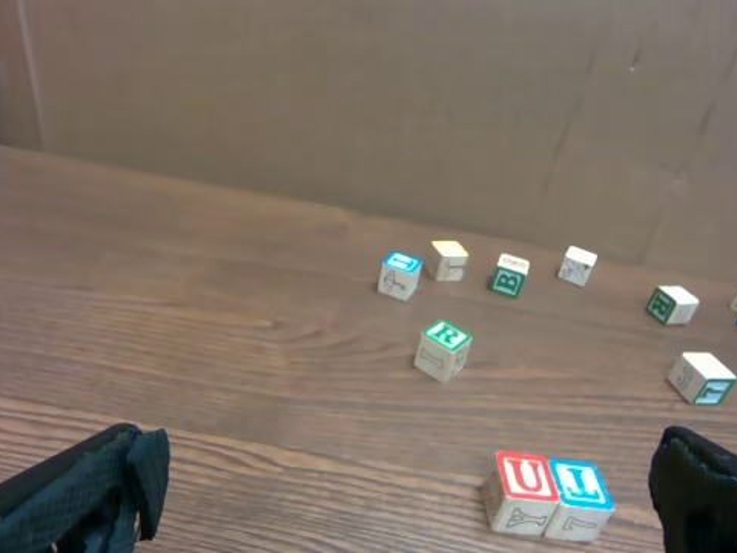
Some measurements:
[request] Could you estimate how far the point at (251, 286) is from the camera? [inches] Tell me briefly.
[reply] I'd estimate 17.3 inches.
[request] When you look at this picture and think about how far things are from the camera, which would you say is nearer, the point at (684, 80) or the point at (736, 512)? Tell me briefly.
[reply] That would be the point at (736, 512).
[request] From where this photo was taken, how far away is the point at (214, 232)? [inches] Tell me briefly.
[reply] It's 20.1 inches away.
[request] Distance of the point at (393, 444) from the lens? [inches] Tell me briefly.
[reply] It's about 12.3 inches away.
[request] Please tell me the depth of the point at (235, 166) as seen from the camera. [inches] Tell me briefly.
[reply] The point at (235, 166) sits about 24.7 inches away.
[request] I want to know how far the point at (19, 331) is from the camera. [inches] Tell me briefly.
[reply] Somewhere near 13.8 inches.
